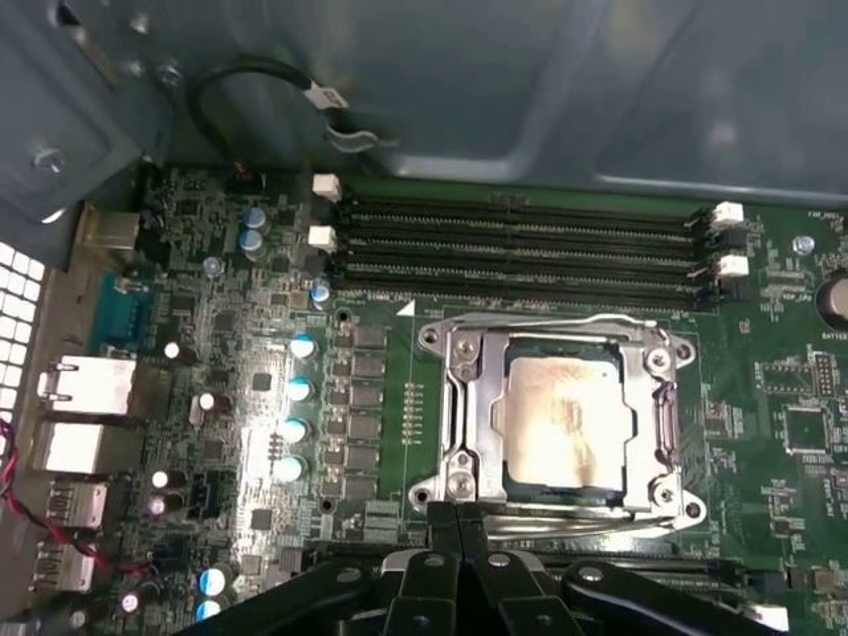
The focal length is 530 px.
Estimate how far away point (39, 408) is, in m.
0.151
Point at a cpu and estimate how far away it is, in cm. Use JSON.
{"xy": [563, 422], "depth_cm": 17.9}
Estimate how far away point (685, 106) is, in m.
0.159
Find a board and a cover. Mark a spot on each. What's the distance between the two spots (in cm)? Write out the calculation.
Board: pixel (399, 439), depth ≈ 18.2 cm
Cover: pixel (467, 399), depth ≈ 18.2 cm
Gap in the image plane ≈ 2.7 cm
Depth gap = 18.2 − 18.2 = 0.0 cm
Distance = √(gap in the image plane² + depth gap²) = √(2.7² + 0.0²) = 2.7 cm
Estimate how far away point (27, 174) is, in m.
0.129
